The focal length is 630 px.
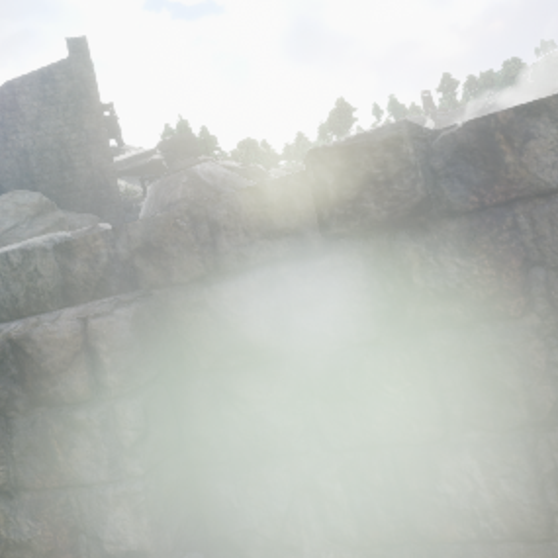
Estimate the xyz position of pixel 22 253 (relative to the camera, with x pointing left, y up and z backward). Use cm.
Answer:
(124, 14, -308)

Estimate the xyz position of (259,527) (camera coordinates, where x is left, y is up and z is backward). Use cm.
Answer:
(8, -109, -287)

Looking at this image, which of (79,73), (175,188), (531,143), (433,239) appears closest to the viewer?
(531,143)

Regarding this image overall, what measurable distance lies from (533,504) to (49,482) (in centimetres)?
201

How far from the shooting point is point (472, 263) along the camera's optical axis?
2.30 metres

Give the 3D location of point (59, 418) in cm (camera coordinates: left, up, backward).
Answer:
(94, -59, -280)

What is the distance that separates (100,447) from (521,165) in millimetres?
2034

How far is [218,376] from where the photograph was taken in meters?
2.82

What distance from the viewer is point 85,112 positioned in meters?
39.9

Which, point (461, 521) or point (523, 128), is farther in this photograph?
point (461, 521)

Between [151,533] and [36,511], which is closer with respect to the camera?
[151,533]

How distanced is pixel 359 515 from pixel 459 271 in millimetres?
1113

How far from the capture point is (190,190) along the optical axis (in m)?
2.81

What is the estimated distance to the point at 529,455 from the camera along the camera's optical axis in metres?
2.34

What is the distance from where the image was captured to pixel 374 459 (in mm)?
2592

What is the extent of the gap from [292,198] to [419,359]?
2.66ft

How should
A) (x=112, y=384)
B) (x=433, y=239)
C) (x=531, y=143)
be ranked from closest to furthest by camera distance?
(x=531, y=143)
(x=433, y=239)
(x=112, y=384)

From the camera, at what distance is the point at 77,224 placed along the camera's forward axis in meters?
35.0

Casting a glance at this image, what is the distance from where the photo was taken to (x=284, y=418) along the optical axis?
107 inches

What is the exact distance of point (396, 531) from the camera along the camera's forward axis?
8.57 feet

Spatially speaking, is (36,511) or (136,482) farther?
(36,511)

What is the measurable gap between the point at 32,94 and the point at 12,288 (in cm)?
4081

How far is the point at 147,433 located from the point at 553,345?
1651 mm
